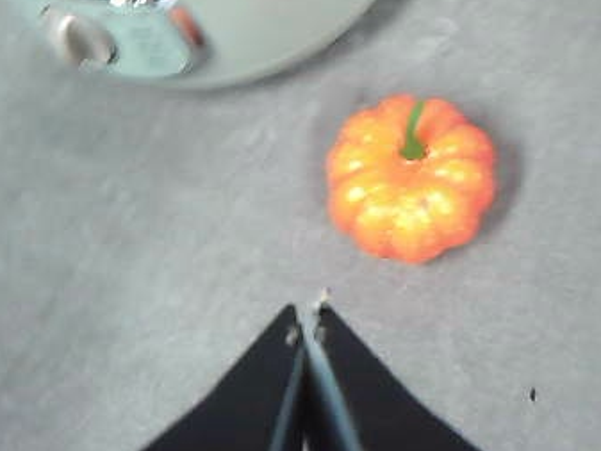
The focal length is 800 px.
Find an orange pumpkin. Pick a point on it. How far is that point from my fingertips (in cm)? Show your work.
Where the fingertips would meet: pixel (305, 325), depth ≈ 13.4 cm
Orange pumpkin: pixel (409, 163), depth ≈ 37.8 cm
Ahead = object depth − fingertip depth = 37.8 − 13.4 = 24.4 cm
Right of the fingertips ≈ 4.8 cm
Down from the fingertips ≈ -2.9 cm
Straight-line distance = √(ahead² + right² + down²) = √(24.4² + 4.8² + (-2.9)²) = 25.0 cm
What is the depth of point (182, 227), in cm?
44.7
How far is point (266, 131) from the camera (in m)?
0.461
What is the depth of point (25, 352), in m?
0.436
